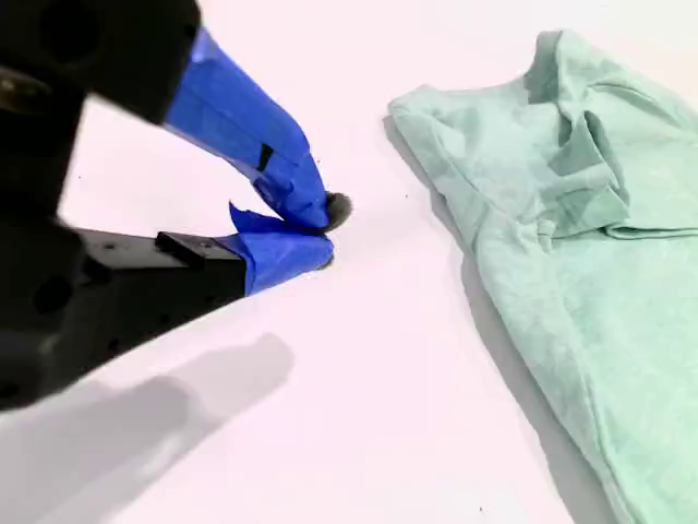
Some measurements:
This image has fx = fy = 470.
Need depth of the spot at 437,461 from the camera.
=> 12.4cm.
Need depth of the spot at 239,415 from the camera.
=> 13.1cm.
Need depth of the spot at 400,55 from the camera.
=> 31.5cm.
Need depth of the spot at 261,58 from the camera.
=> 30.1cm.
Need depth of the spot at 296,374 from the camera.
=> 14.1cm.
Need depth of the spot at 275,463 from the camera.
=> 12.2cm.
